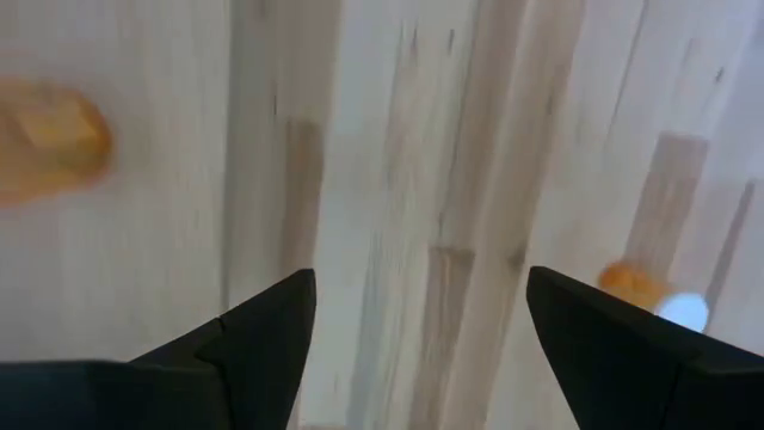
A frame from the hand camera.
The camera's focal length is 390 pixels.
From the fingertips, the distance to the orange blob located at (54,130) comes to 0.309m.
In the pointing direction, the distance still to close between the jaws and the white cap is 0.132m.
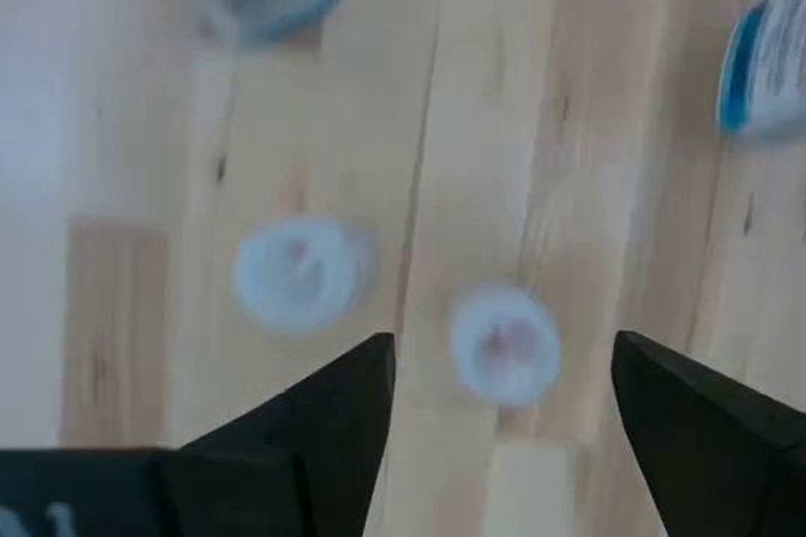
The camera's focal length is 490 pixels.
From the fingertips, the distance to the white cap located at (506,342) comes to 0.029m.
